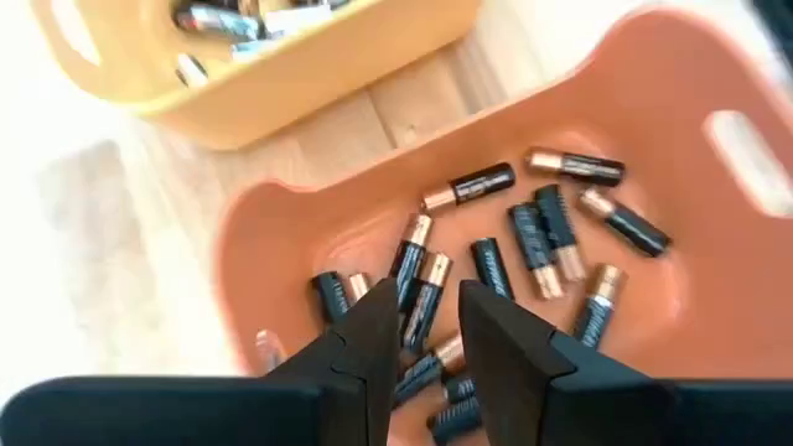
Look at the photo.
The sideways correction needed to align the end effector with the yellow tray at 263,92 is sixty-seven millimetres to the left.
In the gripper's forward direction, the gap from the tips to the yellow tray at 263,92 measures seventy-seven millimetres.
The alignment correction needed for the orange tray at 700,326 in the gripper frame is one hundred thirty millimetres to the right and fifty-two millimetres down.
The gap between the jaw tips and the dark Duracell battery at 623,221 is about one hundred thirty-four millimetres.
Straight-line range from the fingertips to the black cylindrical battery at 328,285: ninety-four millimetres.
